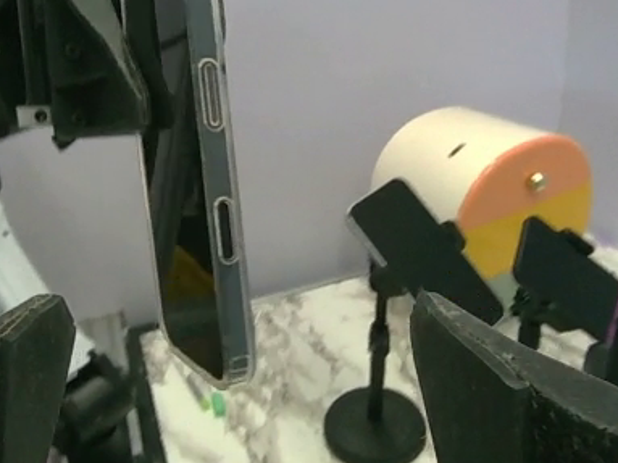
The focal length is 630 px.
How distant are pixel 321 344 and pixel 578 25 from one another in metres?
0.608

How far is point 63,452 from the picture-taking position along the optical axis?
655 millimetres

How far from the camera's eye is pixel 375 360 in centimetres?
64.3

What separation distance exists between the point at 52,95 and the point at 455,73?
2.536ft

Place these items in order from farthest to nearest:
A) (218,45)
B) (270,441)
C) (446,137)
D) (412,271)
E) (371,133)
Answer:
(371,133) > (446,137) > (270,441) > (412,271) > (218,45)

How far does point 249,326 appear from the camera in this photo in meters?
0.197

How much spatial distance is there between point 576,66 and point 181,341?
0.930m

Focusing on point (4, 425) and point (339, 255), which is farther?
point (339, 255)

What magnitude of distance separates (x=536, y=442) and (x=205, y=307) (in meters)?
0.136

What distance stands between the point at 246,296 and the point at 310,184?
75.7cm

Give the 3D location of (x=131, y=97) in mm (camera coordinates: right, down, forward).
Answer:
(-65, -49, 225)

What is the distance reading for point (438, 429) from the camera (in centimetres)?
12.7

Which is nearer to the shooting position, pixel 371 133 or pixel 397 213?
pixel 397 213

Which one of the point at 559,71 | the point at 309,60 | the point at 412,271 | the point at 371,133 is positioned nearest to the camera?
the point at 412,271

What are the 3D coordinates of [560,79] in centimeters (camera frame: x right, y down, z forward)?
(39.5, -23.9, 101.8)

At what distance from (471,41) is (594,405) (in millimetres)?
926

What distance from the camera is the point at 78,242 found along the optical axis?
86.4 centimetres

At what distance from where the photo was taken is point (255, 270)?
38.56 inches

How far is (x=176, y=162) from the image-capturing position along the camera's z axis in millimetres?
208

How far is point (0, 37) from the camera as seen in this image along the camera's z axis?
0.369m

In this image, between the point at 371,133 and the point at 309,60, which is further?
the point at 371,133

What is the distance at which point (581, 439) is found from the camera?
0.233ft

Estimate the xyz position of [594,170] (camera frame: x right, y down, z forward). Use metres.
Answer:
(0.442, -0.096, 1.010)
